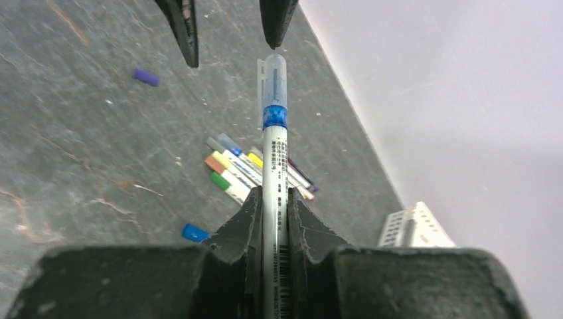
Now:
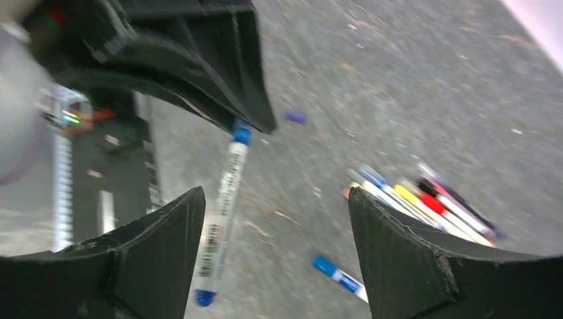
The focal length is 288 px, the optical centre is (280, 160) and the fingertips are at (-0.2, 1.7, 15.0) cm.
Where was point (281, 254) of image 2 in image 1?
[146, 230]
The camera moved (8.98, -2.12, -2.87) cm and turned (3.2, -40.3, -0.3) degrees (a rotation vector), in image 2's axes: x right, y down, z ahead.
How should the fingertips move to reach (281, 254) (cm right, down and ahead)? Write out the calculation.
Same point in image 1: (146, 230)
Lens distortion: small
Without the rotation = (146, 230) rotated by (-3.2, 40.3, 0.3) degrees = (358, 243)
Shift in x = 358 - 281 = 77 px
Pixels from centre = 358 - 280 = 78 px
Depth = (focal length * move right - pixels from centre * move ahead) / shift = (288 * 8.98 - 78 * (-2.87)) / 77 = (2586.24 - (-223.86)) / 77 = 2810.1 / 77 = 36.5 cm
Right of the camera = (x - centre x) * depth / focal length = (281 - 280) * 36.5 / 288 = 0.1 cm
Down from the camera = (y - centre y) * depth / focal length = (254 - 160) * 36.5 / 288 = 11.9 cm
Offset = (right, down, depth) - fingertips = (0.1, 11.9, 36.5) - (-0.2, 1.7, 15.0) = (0.3, 10.2, 21.5) cm
If I closed now, would that point be between the fingertips? no
